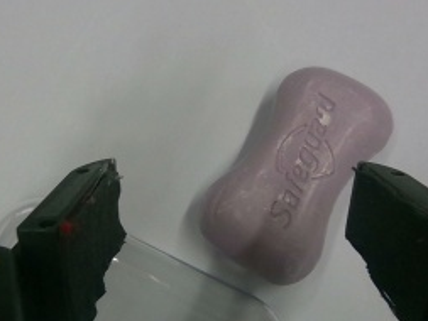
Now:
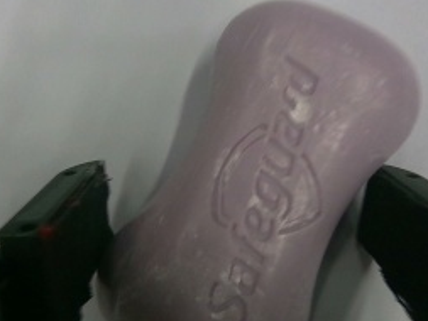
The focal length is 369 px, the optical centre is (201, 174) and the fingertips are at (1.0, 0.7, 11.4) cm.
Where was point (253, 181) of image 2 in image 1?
[298, 152]
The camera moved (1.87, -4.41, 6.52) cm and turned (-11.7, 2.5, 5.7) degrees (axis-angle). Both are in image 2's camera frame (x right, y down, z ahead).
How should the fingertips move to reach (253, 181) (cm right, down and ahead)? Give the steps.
In image 1: (298, 152)
Lens distortion: small
Without the rotation = (298, 152) rotated by (11.7, -2.5, -5.7) degrees = (278, 66)
Parallax in y = 66 - 181 = -115 px
Pixels from centre = 66 - 174 = -108 px
Depth = (focal length * move down - pixels from centre * move ahead) / parallax = (369 * (-4.41) - (-108) * 6.52) / (-115) = (-1627.29 - (-704.16)) / (-115) = -923.13 / (-115) = 8.0 cm
Right of the camera = (x - centre x) * depth / focal length = (253 - 201) * 8.0 / 369 = 1.1 cm
Down from the camera = (y - centre y) * depth / focal length = (181 - 174) * 8.0 / 369 = 0.2 cm
From the fingertips = (right, down, depth) - fingertips = (1.1, 0.2, 8.0) - (1.0, 0.7, 11.4) = (0.1, -0.5, -3.4) cm
Would the fingertips close on that exact spot? maybe
